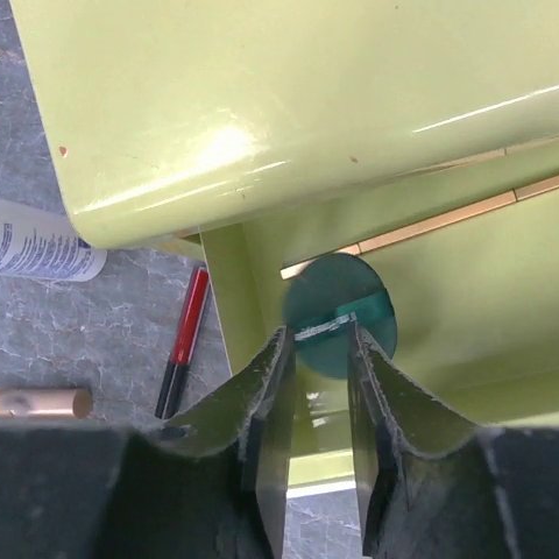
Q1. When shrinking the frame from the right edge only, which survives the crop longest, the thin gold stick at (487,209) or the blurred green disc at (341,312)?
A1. the blurred green disc

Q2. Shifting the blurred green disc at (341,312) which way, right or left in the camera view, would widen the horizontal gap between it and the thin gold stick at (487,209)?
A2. left

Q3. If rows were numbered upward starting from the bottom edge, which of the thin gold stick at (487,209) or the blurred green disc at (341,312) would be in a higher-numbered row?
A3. the thin gold stick

